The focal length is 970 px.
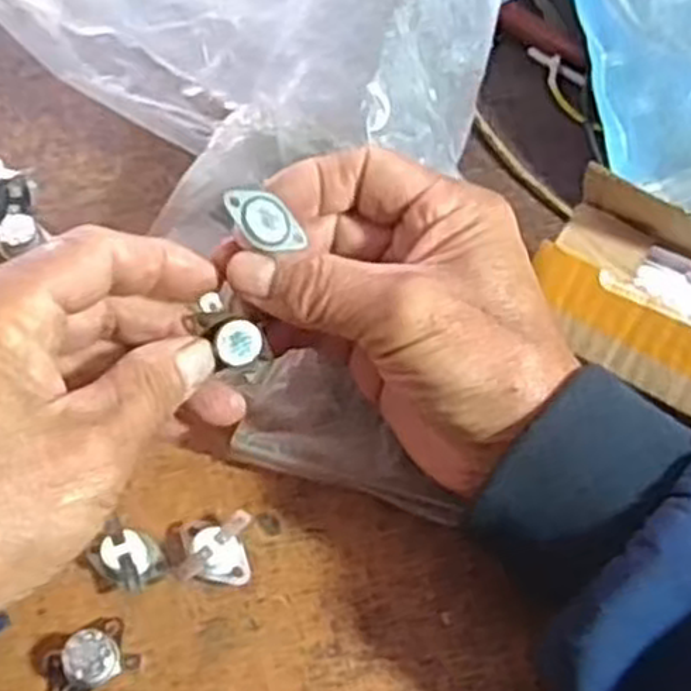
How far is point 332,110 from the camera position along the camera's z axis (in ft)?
1.220

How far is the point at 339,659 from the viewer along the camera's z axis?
340 millimetres

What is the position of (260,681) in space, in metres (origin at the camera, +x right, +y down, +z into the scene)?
(-0.029, 0.117, 0.338)

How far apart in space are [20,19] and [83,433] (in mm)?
249

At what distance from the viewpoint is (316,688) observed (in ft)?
1.100

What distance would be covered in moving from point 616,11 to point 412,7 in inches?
4.58

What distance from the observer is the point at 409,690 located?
1.093ft

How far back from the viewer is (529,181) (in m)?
0.447

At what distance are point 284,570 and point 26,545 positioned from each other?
0.374 feet

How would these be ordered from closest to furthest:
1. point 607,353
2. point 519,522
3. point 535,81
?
1. point 519,522
2. point 607,353
3. point 535,81

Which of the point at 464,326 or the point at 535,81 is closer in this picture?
the point at 464,326

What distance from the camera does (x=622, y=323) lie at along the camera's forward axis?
339 mm

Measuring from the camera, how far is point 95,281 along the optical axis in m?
0.302

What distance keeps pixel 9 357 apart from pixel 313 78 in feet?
0.531

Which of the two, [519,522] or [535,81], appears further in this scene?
[535,81]

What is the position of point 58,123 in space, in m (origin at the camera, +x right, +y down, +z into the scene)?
(-0.136, -0.106, 0.477)

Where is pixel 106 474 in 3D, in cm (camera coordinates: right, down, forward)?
(-6.8, 3.7, 28.2)

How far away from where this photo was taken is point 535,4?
508 millimetres

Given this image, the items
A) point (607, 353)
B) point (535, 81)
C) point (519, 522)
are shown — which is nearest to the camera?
point (519, 522)

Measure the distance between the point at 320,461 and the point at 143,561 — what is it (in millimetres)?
73

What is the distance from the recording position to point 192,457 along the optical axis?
382mm

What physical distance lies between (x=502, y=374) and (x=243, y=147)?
17.9cm
